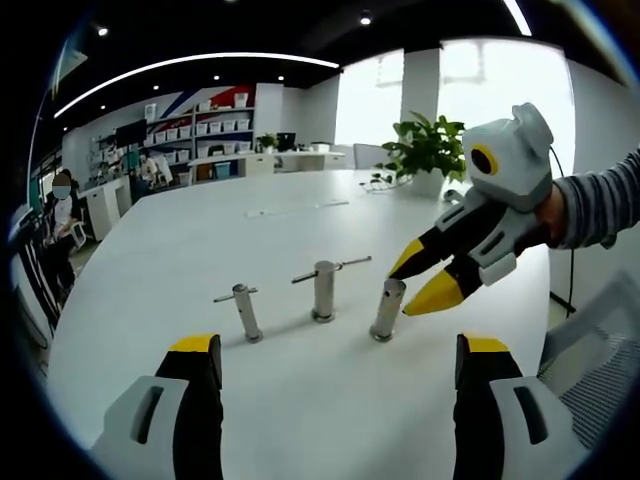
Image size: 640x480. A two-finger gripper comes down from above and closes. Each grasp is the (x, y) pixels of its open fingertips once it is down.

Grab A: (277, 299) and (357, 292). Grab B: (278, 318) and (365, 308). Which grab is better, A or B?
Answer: A

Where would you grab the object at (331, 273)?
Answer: [[281, 296], [349, 284]]

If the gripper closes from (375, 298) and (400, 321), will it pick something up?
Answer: Yes

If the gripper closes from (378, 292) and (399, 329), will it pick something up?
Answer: Yes

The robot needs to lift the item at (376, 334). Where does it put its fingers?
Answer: [[367, 304], [409, 316]]

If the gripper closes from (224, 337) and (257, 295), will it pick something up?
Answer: Yes

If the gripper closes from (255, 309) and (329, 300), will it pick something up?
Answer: No

